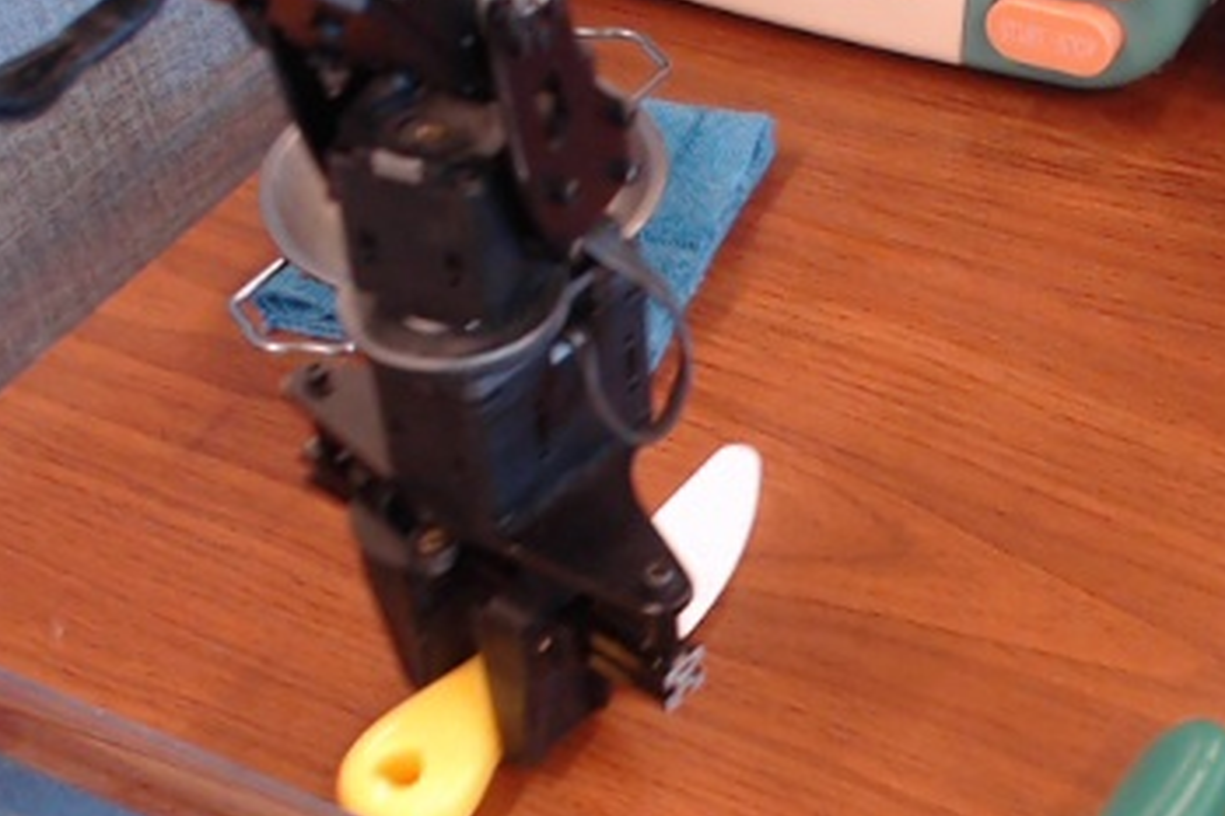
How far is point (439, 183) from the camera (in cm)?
34.8
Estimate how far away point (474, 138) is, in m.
0.352
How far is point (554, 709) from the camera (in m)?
0.435
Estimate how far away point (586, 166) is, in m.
0.366
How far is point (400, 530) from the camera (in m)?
0.418
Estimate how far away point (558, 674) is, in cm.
41.3
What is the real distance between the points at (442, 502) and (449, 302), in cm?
4.8
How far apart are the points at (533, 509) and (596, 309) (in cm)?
4.1
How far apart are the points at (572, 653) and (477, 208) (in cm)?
9.8
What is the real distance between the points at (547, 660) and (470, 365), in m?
0.068
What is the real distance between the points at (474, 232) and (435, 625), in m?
0.109
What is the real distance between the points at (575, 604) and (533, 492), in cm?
2.4
